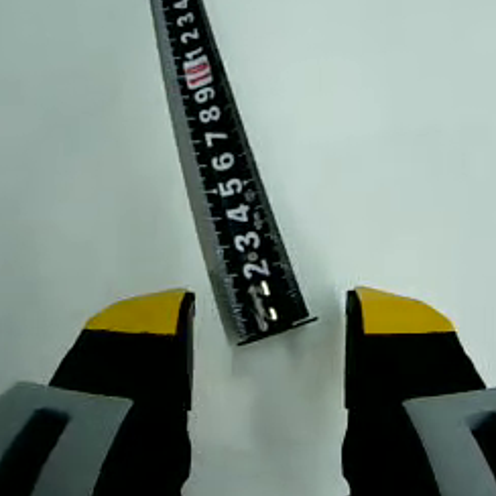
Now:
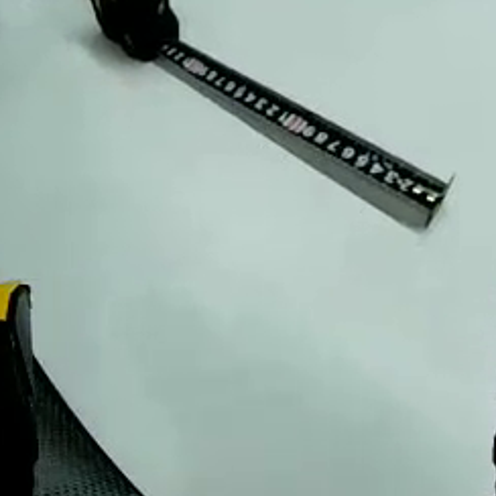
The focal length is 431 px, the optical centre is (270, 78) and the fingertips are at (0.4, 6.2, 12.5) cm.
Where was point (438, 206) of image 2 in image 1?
[278, 335]
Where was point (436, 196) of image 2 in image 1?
[280, 320]
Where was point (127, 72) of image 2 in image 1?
out of view
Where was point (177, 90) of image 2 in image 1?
out of view
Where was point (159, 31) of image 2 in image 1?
out of view
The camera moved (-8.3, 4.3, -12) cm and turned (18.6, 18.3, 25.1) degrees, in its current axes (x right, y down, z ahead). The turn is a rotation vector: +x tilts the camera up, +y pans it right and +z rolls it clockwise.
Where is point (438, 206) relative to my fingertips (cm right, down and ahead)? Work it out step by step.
In image 1: (278, 335)
Lens distortion: large, but it mostly cancels out here
With the camera's turn undone = (278, 335) rotated by (-18.6, -18.3, -25.1) degrees = (304, 570)
Disparity in y = 570 - 206 = 364 px
Pixels from centre = 570 - 78 = 492 px
Depth = (focal length * move down - pixels from centre * move ahead) / disparity = (431 * 4.3 - 492 * (-12)) / 364 = (1853.3 - (-5904)) / 364 = 7757.3 / 364 = 21.3 cm
Right of the camera: about 9.0 cm
Down from the camera: about 6.9 cm
From the fingertips = (right, down, depth) - fingertips = (9.0, 6.9, 21.3) - (0.4, 6.2, 12.5) = (8.6, 0.7, 8.8) cm
Between the fingers? no
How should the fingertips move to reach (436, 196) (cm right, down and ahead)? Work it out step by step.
In image 1: (280, 320)
Lens distortion: large, but it mostly cancels out here
With the camera's turn undone = (280, 320) rotated by (-18.6, -18.3, -25.1) degrees = (297, 547)
Disparity in y = 547 - 196 = 351 px
Pixels from centre = 547 - 78 = 469 px
Depth = (focal length * move down - pixels from centre * move ahead) / disparity = (431 * 4.3 - 469 * (-12)) / 351 = (1853.3 - (-5628)) / 351 = 7481.3 / 351 = 21.3 cm
Right of the camera: about 8.9 cm
Down from the camera: about 6.3 cm
From the fingertips = (right, down, depth) - fingertips = (8.9, 6.3, 21.3) - (0.4, 6.2, 12.5) = (8.5, 0.1, 8.8) cm
Between the fingers? no
